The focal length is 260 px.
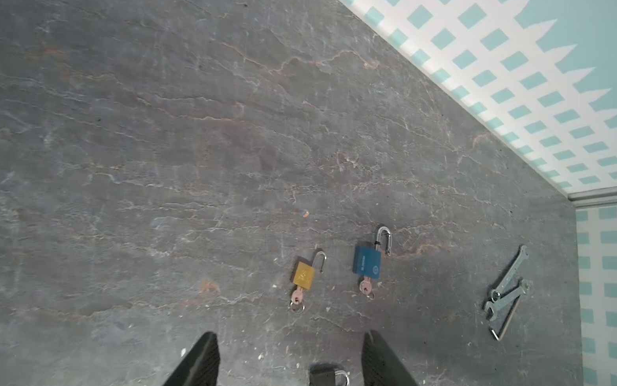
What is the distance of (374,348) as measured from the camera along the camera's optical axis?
0.084m

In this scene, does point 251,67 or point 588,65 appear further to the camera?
point 588,65

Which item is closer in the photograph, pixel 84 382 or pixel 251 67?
pixel 84 382

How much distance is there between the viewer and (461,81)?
56.0 cm

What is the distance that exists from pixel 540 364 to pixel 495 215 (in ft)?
0.888

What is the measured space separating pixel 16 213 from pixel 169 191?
119 mm

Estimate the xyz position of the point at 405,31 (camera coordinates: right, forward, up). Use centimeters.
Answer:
(17.3, 50.0, 27.5)

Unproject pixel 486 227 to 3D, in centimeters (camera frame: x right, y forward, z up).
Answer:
(33.0, 52.1, -6.1)

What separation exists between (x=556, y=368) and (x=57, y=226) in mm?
832

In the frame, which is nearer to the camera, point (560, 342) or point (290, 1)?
point (290, 1)

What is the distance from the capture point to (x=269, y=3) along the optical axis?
1.212 ft

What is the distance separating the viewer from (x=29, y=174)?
21.0cm

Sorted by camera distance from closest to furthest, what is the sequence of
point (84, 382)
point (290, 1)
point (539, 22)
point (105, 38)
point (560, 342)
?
point (84, 382) → point (105, 38) → point (290, 1) → point (539, 22) → point (560, 342)

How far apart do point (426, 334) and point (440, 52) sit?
46.4 centimetres

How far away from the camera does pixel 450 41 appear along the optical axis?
0.498 m

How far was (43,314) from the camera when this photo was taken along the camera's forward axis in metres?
0.198

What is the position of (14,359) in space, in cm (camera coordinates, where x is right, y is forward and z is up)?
(-22.9, 18.5, -12.1)

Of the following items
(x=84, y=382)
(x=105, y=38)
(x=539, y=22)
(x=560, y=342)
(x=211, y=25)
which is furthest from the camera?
(x=560, y=342)

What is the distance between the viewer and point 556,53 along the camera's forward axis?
1.553ft

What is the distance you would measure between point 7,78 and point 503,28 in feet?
2.139

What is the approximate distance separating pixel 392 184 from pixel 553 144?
48.2cm

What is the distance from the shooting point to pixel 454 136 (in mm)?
525

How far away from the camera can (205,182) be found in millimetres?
282
